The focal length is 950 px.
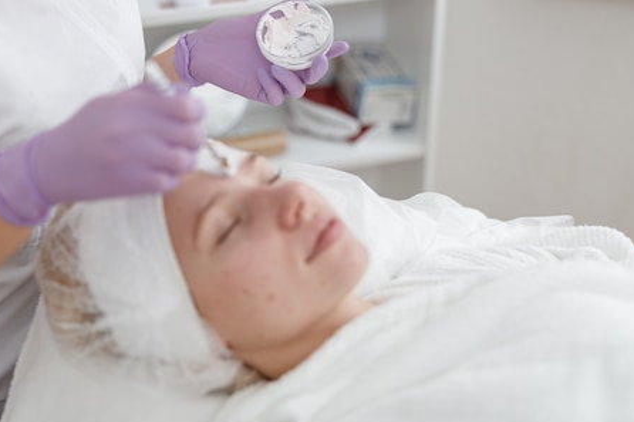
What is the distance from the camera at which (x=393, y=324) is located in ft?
3.76

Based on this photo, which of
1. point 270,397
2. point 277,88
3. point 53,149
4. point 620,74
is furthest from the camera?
point 620,74

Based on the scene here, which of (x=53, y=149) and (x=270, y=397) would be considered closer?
(x=53, y=149)

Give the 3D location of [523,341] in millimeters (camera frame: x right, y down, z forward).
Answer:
(231, 146, 1067)

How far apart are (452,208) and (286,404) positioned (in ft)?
1.83

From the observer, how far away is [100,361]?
112 centimetres

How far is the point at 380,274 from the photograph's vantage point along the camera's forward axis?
1.32 metres

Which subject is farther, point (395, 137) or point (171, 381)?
point (395, 137)

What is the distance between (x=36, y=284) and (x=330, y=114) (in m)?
1.21

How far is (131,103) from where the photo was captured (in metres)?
0.89

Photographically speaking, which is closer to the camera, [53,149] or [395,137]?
[53,149]

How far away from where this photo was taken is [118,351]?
1.10 meters

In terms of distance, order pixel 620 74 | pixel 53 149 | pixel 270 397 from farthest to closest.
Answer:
pixel 620 74
pixel 270 397
pixel 53 149

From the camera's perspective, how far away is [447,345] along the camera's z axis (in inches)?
43.3

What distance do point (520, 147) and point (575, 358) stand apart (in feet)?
5.16

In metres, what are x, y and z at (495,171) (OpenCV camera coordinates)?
(0.49, -0.11, 2.63)

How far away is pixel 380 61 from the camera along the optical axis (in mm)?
2494

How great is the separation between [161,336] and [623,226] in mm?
1756

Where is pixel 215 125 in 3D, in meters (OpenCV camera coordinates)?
(-0.24, -0.20, 2.22)

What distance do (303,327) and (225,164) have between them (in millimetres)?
223

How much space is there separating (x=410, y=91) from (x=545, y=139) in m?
0.40

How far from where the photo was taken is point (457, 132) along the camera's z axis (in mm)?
2609

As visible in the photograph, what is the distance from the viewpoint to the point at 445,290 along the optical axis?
46.5 inches
